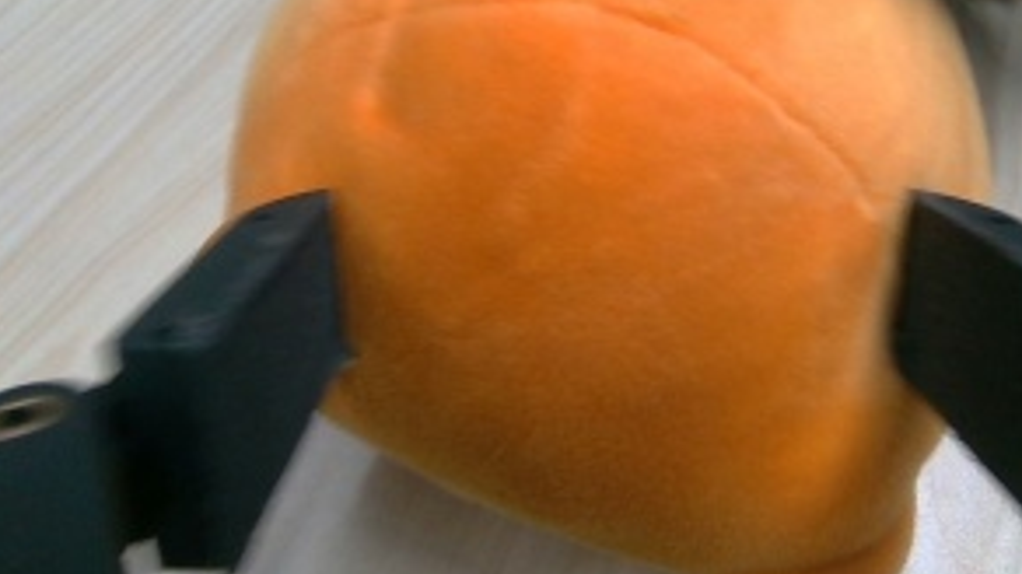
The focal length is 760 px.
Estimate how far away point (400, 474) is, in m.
0.15
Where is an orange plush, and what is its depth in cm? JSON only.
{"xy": [614, 82], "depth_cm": 8.3}
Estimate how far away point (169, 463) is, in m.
0.06
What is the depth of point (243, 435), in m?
0.07
